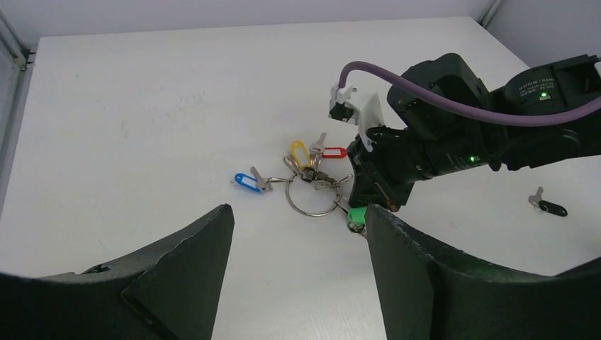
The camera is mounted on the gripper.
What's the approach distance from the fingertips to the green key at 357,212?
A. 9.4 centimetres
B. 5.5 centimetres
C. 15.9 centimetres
C
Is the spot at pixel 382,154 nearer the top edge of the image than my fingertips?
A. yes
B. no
A
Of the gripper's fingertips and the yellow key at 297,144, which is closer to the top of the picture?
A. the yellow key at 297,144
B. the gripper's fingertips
A
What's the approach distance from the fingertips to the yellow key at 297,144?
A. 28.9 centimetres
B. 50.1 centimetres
A
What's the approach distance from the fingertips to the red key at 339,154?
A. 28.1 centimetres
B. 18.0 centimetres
A
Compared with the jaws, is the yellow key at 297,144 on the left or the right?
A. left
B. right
A
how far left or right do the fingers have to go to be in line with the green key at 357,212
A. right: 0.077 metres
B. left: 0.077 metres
A
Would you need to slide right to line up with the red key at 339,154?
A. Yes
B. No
A
